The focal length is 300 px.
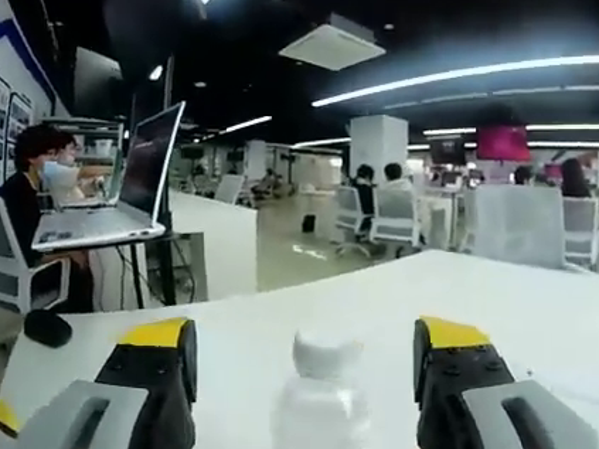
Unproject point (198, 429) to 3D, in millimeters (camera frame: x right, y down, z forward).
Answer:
(-100, 211, 240)

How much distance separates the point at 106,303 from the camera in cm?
139.8

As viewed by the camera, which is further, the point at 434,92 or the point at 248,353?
the point at 434,92

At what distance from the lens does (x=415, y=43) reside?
2988 mm

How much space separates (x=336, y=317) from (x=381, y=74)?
4.40 meters

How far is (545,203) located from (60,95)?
6.37 m

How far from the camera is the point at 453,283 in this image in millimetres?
658

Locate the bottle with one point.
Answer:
(320, 446)

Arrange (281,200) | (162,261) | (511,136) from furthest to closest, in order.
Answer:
1. (281,200)
2. (511,136)
3. (162,261)

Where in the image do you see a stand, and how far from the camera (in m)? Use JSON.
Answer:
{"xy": [167, 272], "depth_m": 0.724}

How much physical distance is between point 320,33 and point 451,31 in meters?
1.53

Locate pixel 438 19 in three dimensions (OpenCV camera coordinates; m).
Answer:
(1.499, -2.141, 2.395)

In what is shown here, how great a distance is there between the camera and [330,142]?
5.53 metres

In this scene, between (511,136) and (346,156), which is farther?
(346,156)

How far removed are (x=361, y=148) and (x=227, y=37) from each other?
3.12 m

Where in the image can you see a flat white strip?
[595,390]

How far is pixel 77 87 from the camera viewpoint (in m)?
0.97

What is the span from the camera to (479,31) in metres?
2.42

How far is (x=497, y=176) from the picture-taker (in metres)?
2.77

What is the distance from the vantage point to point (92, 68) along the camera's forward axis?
3.437ft
